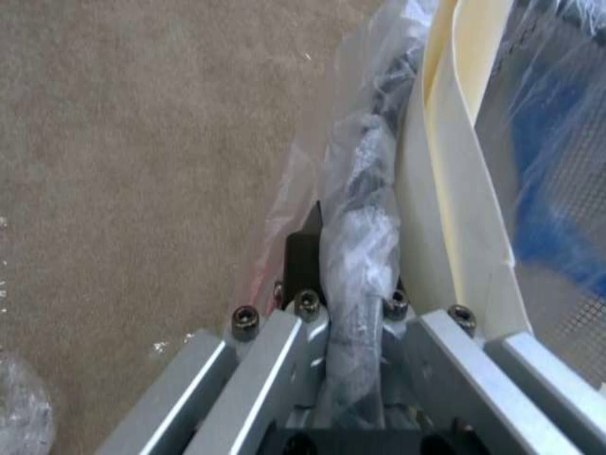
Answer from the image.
Query: Estimate depth: the spot at pixel (291, 78). (in centimetres)
Result: about 67.3 cm
Query: Report the point-to-point distance between the spot at pixel (241, 68) and the spot at pixel (213, 151). (in centimetres)
Result: about 17.1 cm
Query: Please compute the straight-line distance between the spot at pixel (312, 83) and the spot at pixel (228, 263). (in centimetres)
Result: about 39.2 cm
Query: Does the spot at pixel (228, 263) sit beyond the 100 cm mark from the camera?
Result: no
